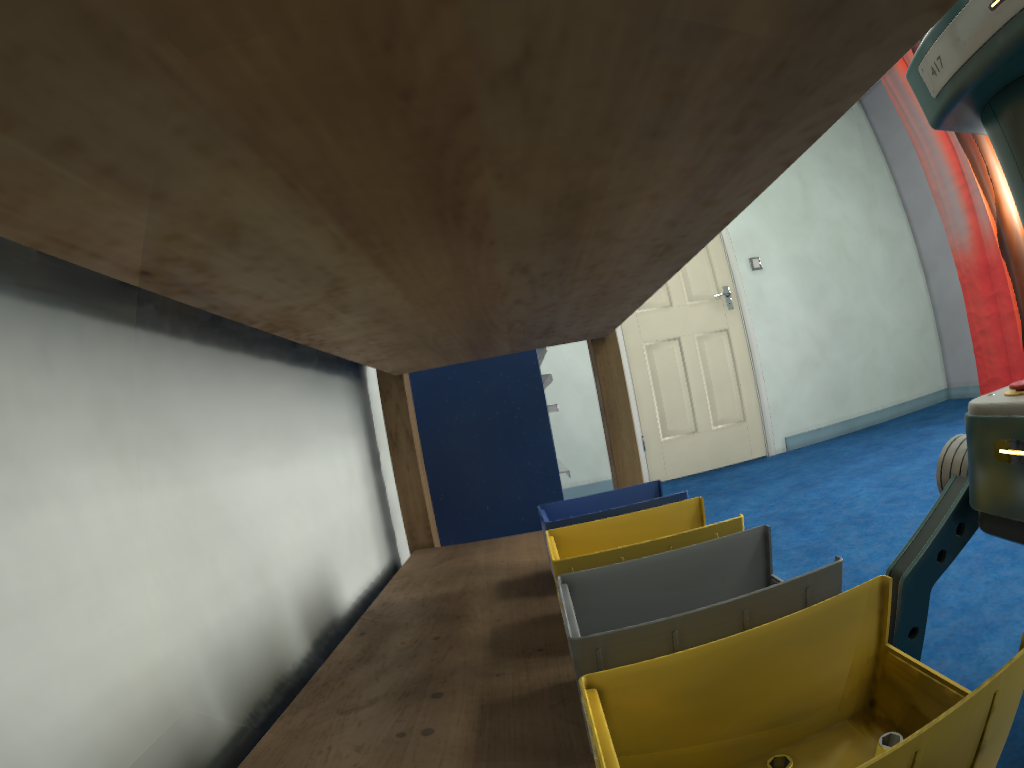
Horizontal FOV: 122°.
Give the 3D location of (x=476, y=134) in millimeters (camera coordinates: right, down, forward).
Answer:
(-20, -138, 241)

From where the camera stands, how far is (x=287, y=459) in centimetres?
73.0

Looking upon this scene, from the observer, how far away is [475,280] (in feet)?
1.714

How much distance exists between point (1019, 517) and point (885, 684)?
0.212 metres

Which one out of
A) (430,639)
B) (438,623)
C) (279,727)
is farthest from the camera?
(438,623)

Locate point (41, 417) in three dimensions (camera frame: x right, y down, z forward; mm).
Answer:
(-391, 28, 263)

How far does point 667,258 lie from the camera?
1.827 ft

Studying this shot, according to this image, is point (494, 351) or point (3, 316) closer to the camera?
point (3, 316)

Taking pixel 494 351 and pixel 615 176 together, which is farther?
pixel 494 351

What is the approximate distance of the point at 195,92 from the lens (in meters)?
0.146

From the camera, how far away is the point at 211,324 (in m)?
0.565

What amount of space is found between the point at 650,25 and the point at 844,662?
1.360 feet

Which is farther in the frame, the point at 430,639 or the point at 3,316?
the point at 430,639

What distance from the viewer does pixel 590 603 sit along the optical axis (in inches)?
17.89

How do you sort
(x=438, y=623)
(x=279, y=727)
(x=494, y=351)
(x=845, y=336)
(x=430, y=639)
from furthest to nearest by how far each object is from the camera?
(x=845, y=336) → (x=494, y=351) → (x=438, y=623) → (x=430, y=639) → (x=279, y=727)

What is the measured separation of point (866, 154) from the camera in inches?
109.02

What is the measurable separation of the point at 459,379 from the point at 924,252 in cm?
367.4

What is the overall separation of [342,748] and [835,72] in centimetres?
65.5

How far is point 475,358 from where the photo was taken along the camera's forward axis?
1.159 metres

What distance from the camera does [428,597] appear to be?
79.0 cm

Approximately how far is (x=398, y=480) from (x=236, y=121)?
1077 millimetres

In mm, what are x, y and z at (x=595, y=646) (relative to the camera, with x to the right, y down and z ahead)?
(61, 191, 311)

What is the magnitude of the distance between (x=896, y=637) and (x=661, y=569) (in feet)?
0.980
